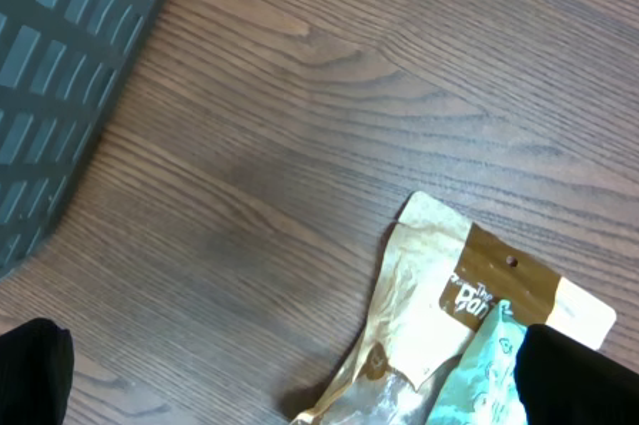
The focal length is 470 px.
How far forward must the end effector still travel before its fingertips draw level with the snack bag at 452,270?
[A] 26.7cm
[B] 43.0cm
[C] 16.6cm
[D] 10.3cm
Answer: [C] 16.6cm
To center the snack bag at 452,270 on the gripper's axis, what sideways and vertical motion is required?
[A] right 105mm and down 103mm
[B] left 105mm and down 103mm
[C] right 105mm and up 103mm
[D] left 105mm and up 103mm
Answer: [A] right 105mm and down 103mm
